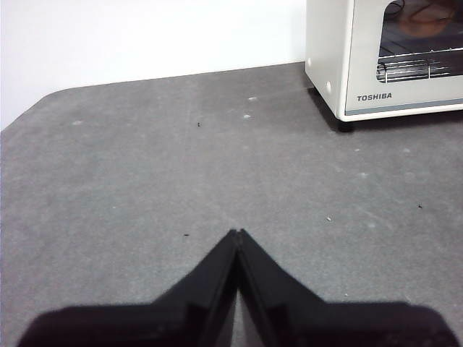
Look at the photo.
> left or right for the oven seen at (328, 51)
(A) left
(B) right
B
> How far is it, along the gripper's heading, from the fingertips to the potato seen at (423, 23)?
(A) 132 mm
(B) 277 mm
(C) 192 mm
B
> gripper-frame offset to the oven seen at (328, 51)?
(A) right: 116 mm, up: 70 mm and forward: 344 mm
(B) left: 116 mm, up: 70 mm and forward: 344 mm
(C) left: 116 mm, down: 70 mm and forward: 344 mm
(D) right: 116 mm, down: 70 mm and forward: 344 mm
A
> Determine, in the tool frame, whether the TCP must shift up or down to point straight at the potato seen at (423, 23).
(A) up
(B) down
A
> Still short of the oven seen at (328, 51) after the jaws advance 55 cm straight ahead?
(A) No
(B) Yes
A
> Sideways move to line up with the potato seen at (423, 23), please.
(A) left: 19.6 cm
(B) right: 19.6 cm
B
